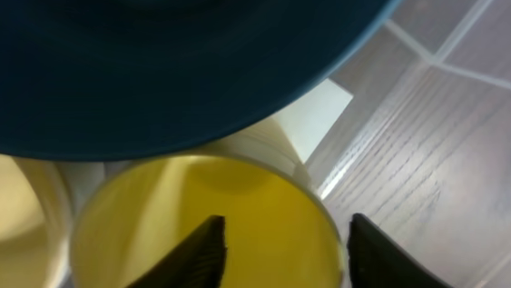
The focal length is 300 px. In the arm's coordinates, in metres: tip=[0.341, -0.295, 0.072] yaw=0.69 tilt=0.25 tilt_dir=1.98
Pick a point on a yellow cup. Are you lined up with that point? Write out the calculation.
Yellow cup: pixel (43, 270)
Where the gripper would land: (268, 153)
Gap right in the picture ≈ -0.118 m
Gap up in the picture ≈ -0.054 m
Picture right, in the arm's axes = (cos(yaw), sin(yaw)) = (cos(0.69), sin(0.69)) = (0.771, 0.637)
Picture up, in the arm's axes = (-sin(yaw), cos(yaw)) = (-0.637, 0.771)
Move = gap right × picture right + gap up × picture up = -0.118 × (0.771, 0.637) + (-0.054) × (-0.637, 0.771) = (-0.057, -0.117) m
New position = tip + move = (0.341, -0.295) + (-0.057, -0.117) = (0.284, -0.412) m
Length of the move = √((-0.057)² + (-0.117)²) = 0.130 m
Lined up (within 0.02 m)? 0.130 ≥ 0.02, so no
